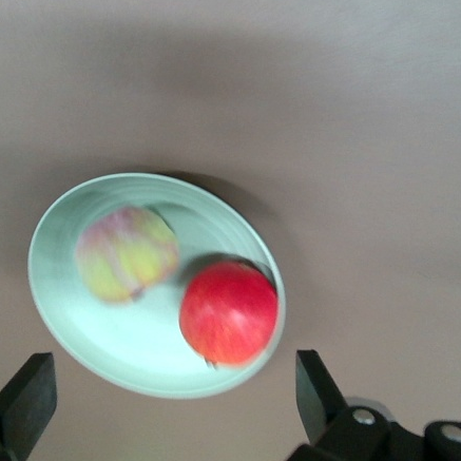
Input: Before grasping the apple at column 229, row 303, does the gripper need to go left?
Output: No
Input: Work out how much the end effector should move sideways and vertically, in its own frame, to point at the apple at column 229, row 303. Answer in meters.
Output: 0.031 meters right, then 0.023 meters down
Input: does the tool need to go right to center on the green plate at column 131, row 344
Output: No
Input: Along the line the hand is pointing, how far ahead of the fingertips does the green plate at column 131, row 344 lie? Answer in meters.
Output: Around 0.224 meters
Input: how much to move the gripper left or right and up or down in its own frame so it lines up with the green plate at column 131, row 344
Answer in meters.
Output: 0.057 meters left, then 0.098 meters down
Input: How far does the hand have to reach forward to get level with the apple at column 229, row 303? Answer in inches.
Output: Around 5.1 inches
